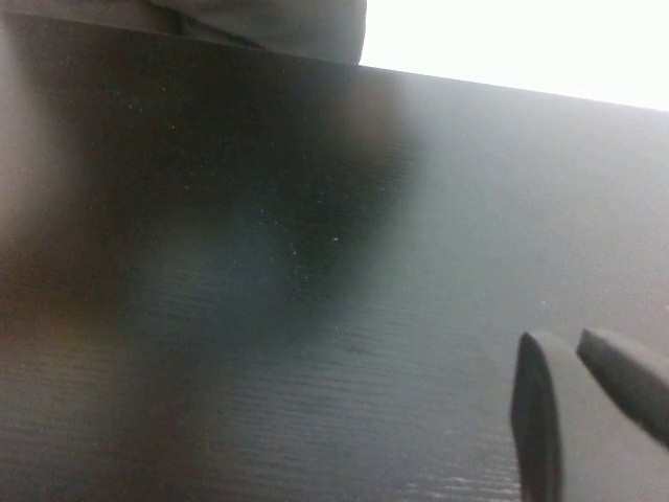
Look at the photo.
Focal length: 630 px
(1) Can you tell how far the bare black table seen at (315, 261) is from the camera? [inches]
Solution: 15 inches
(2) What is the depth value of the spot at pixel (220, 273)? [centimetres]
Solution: 37 centimetres
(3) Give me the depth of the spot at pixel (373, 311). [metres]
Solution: 0.37 metres
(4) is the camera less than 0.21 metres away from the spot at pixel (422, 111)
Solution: Nope
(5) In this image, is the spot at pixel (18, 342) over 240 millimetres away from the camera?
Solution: Yep
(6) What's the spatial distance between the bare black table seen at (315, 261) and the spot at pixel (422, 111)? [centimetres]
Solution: 20 centimetres
